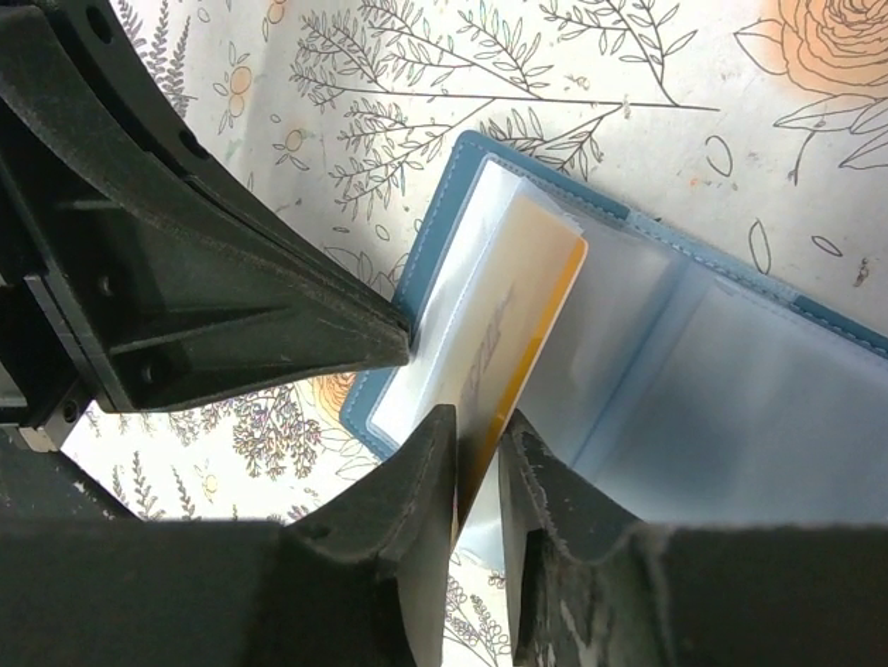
Quick one: lateral offset from the jaws to the blue card holder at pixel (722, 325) (inches)? Digits only. Count right as positive. 2.3
In the direction the gripper is pointing, how far off is the blue card holder (inches)? Digits only. 0.6
